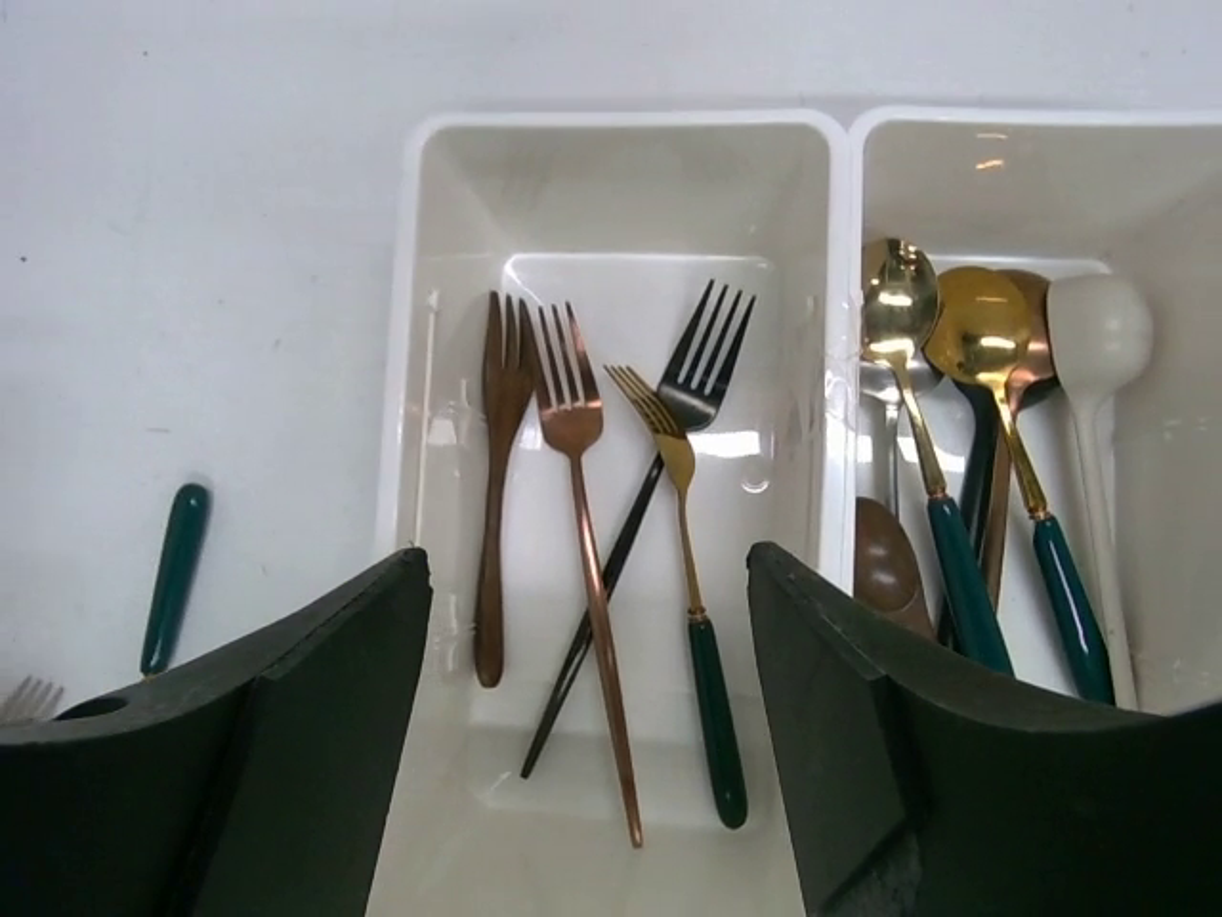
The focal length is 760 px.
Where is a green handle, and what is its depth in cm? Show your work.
Position in the image: (728, 782)
Opposite edges: (698, 617), (735, 827)
Apparent size = sqrt((735 - 698)^2 + (827 - 617)^2) = 213 px
Physical size: about 8.3 cm
Distance from the camera = focal length * physical size / apparent size = 760 * 8.3 / 213 = 29.6 cm
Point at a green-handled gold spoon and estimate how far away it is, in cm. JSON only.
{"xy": [902, 304], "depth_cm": 27.0}
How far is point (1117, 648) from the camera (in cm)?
28.6
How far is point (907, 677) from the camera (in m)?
0.080
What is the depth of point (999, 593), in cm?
29.5
